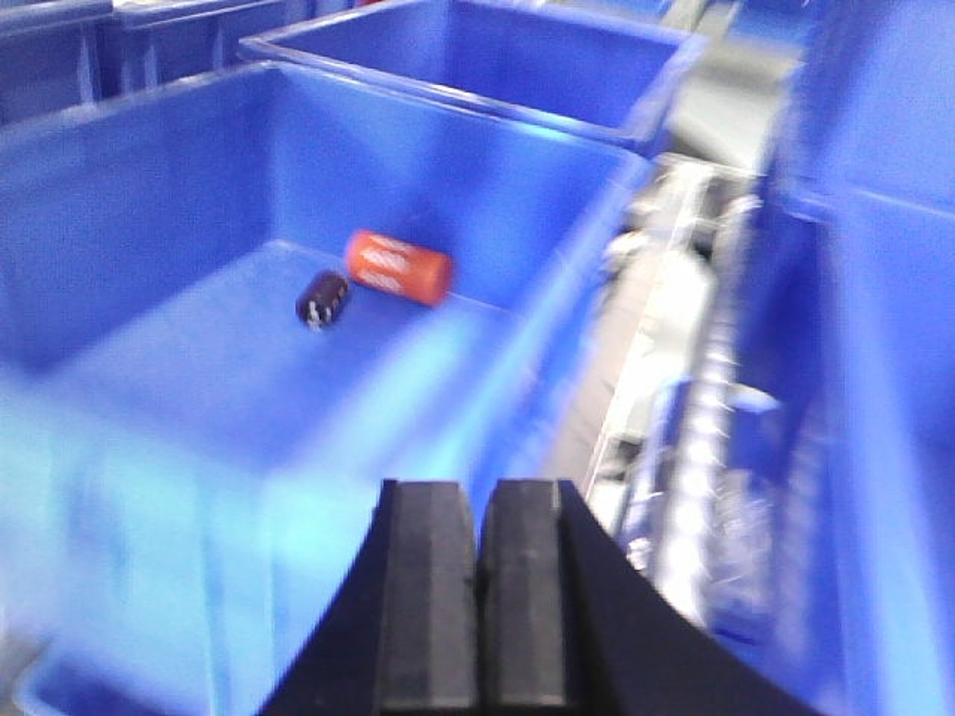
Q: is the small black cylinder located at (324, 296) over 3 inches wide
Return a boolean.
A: False
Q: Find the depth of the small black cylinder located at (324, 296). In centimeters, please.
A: Roughly 56.7 centimeters
